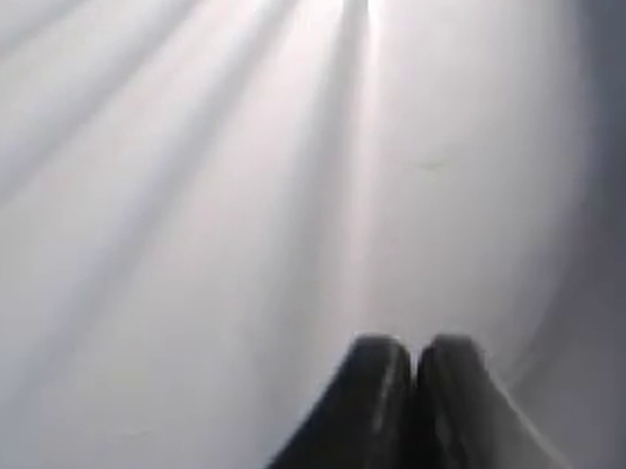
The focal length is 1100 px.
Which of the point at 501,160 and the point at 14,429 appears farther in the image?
the point at 501,160

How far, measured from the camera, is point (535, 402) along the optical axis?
3.460 ft

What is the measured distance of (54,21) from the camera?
109.2cm

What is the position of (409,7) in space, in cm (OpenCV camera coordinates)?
(10.0, -23.6, 113.4)

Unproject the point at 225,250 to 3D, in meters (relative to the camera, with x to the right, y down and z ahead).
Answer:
(-0.082, 0.014, 1.052)

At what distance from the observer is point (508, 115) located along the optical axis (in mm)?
1116

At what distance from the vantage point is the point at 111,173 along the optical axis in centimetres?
105.8

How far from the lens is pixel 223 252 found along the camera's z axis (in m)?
1.051

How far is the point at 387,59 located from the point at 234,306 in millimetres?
297

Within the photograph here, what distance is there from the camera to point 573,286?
1.082 metres

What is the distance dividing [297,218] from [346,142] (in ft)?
0.306

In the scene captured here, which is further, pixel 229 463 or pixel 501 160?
pixel 501 160

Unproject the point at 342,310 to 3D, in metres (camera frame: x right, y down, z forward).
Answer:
(0.028, 0.072, 1.050)

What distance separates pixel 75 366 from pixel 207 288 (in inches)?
5.27

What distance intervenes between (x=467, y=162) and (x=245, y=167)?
0.222m

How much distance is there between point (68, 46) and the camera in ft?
3.565

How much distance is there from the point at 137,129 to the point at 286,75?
15.5cm

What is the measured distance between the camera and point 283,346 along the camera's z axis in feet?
3.406

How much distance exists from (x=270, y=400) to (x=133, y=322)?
14.3cm

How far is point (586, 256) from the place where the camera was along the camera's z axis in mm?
1090
